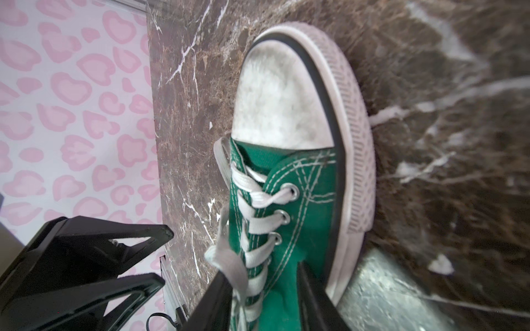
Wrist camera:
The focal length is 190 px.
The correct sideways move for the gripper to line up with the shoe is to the right.
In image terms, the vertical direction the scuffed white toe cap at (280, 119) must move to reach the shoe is down.
